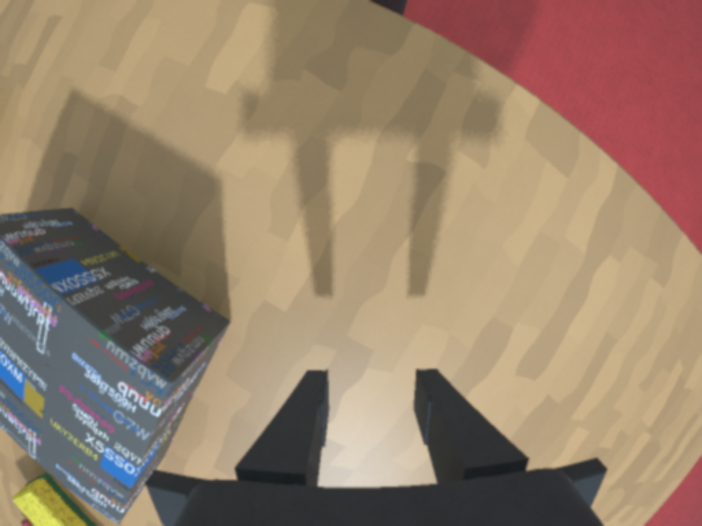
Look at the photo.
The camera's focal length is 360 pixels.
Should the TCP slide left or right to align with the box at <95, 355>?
left

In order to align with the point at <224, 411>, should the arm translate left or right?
left

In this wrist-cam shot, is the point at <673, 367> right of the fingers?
yep

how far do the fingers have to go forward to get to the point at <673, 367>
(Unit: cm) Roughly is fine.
3 cm

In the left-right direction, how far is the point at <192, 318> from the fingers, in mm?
left by 69 mm

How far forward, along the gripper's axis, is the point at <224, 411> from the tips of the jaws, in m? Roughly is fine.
0.03 m

